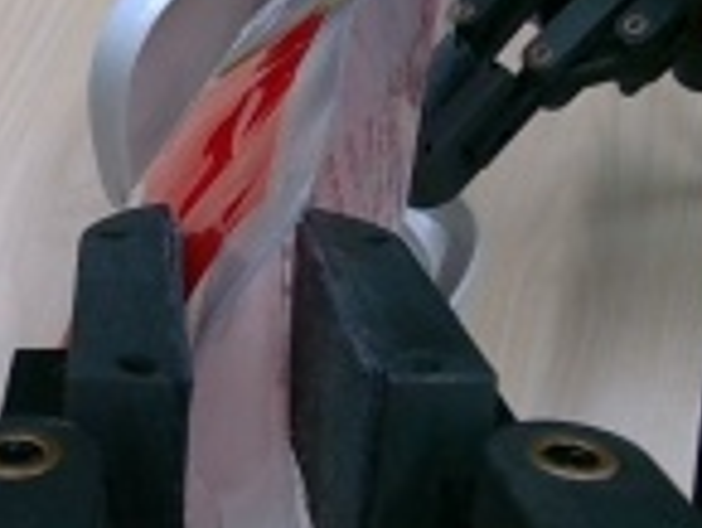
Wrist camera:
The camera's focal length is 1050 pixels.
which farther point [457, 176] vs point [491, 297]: Point [491, 297].
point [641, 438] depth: 40.7 cm.
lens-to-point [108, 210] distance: 42.3 cm.
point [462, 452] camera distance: 8.5 cm.
